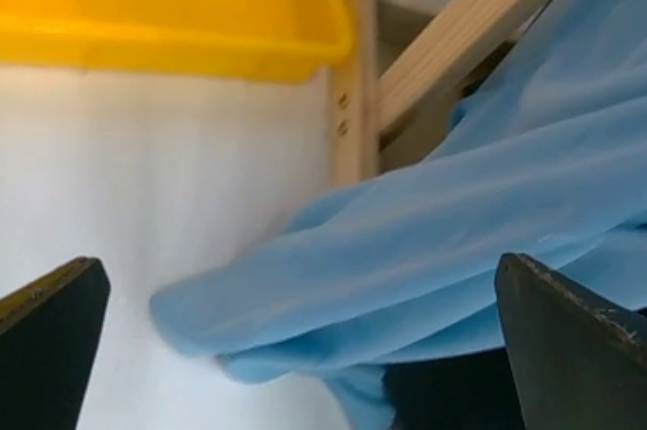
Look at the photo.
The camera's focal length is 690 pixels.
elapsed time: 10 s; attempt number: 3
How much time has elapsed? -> 10 seconds
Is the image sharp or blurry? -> Blurry
how far is the spot at column 581, row 184 in front of gripper along the direction its pointing
In millimetres, please. -> ~62 millimetres
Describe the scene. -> A piece of light blue fabric stretches across a white surface, with something black beneath it at the lower right. A yellow plastic container and wooden framing are at the top. Two dark gripper jaws come in from the left and right edges.
Is the spot at column 581, row 184 right of the gripper or left of it? -> right
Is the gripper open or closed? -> The gripper is open, with its two jaws spread apart.
